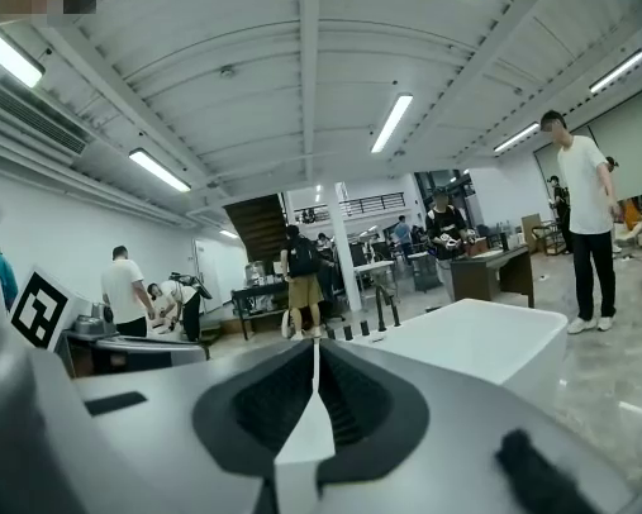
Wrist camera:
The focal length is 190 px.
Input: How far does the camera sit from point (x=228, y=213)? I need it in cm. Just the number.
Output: 421.8
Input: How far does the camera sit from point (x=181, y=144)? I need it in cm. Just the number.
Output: 191.0
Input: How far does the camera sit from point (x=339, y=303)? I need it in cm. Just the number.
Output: 376.4
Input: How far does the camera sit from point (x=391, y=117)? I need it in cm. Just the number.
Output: 195.1
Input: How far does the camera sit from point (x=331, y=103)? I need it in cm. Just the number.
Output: 196.0
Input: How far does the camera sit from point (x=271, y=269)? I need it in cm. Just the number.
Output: 476.7
